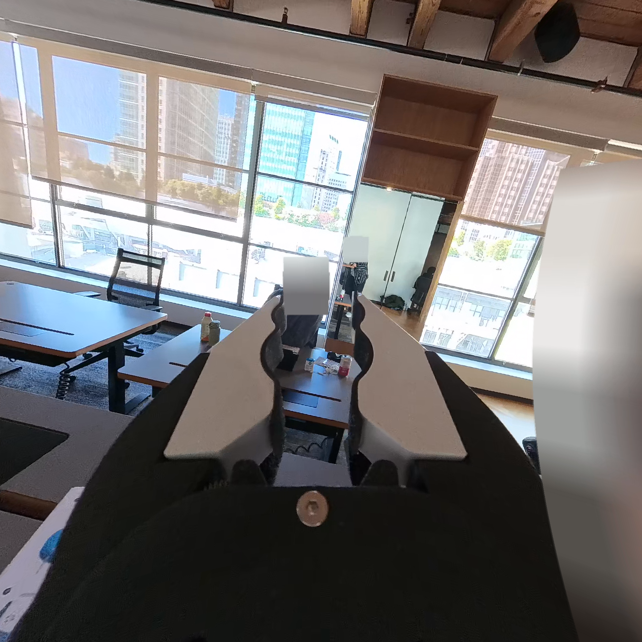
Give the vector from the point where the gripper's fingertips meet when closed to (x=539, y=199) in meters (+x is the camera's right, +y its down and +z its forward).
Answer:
(2.308, -1.271, 2.687)

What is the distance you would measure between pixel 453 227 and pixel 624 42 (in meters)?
1.961

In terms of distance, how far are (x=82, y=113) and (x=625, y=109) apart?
543.0 centimetres

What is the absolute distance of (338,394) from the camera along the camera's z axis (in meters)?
1.425

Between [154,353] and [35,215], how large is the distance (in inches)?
143.39

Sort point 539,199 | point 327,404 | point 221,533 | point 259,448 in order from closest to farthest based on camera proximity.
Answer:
point 221,533, point 259,448, point 327,404, point 539,199

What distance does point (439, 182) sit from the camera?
2685mm

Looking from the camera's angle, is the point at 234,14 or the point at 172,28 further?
the point at 172,28

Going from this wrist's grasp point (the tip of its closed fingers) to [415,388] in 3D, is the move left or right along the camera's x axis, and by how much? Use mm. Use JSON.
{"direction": "right", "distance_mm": 29}

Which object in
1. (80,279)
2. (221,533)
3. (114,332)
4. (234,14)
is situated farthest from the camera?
(80,279)

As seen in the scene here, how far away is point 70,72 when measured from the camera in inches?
114.15

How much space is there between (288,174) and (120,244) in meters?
2.355

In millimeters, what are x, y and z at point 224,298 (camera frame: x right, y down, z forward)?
(-1285, -297, 3600)

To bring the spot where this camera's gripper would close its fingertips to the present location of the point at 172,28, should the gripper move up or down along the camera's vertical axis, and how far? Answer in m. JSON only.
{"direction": "up", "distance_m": 2.707}

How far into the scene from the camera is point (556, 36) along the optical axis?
2.028m

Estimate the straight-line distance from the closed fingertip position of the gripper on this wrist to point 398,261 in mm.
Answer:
2649

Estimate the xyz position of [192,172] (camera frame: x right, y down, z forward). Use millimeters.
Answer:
(-1499, -1738, 3150)

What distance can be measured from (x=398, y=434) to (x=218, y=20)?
3.782m

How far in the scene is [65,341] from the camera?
1.358 meters

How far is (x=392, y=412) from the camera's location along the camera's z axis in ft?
0.238

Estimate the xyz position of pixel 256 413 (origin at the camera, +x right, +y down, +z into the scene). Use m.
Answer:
(-0.017, 0.025, 0.073)

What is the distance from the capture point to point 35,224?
3439 mm

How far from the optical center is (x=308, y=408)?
1.269 metres

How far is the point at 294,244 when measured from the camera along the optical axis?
3316 mm

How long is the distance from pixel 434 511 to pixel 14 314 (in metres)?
2.309

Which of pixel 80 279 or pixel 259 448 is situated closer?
pixel 259 448

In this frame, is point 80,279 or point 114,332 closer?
point 114,332
